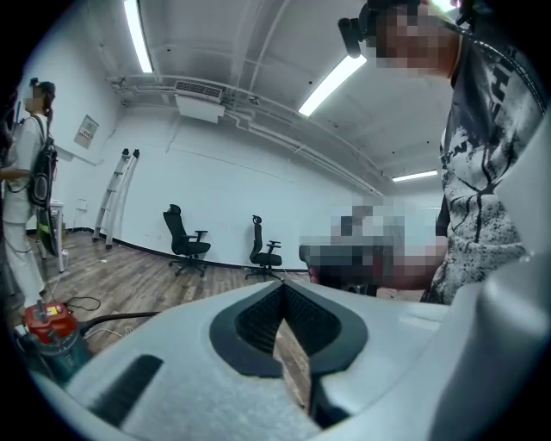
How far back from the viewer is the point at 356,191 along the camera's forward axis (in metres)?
3.840

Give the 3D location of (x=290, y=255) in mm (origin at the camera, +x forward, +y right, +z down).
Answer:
(2940, 240, 905)

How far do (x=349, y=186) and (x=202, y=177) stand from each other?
390.1 cm

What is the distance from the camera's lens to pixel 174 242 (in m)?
1.665

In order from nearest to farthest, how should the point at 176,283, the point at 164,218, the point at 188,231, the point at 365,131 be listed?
the point at 176,283 < the point at 164,218 < the point at 188,231 < the point at 365,131

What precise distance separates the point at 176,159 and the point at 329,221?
382.1 cm

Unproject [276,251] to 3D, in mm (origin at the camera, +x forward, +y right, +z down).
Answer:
(2819, -74, 768)

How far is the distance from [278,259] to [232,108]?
2964 mm

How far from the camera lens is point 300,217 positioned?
3.037m

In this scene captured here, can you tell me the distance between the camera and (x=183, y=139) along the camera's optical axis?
2.086 m

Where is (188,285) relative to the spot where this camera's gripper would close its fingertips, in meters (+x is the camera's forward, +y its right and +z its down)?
(1.327, -1.243, 0.887)

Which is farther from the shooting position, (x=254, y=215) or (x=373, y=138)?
(x=373, y=138)

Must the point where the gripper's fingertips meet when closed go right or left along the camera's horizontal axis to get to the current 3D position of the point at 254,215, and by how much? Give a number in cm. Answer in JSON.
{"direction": "left", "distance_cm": 47.8}

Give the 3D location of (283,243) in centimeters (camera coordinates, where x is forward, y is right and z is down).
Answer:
(287.9, 7.8, 60.6)

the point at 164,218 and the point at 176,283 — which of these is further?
the point at 164,218

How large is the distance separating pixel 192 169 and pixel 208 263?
186.9 cm

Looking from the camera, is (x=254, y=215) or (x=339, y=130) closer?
(x=254, y=215)

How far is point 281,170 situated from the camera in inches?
113.57

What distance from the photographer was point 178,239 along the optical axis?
5.583ft

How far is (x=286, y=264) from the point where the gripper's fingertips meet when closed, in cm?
299.1

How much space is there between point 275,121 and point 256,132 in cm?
59.6

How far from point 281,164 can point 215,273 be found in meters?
2.623

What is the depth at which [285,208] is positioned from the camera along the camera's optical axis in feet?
9.546

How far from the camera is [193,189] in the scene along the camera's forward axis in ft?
7.240

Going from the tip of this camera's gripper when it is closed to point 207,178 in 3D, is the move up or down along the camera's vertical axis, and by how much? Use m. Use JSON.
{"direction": "up", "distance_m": 0.787}

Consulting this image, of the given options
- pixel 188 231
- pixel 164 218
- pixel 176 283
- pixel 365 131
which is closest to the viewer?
pixel 176 283

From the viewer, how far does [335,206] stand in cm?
345.9
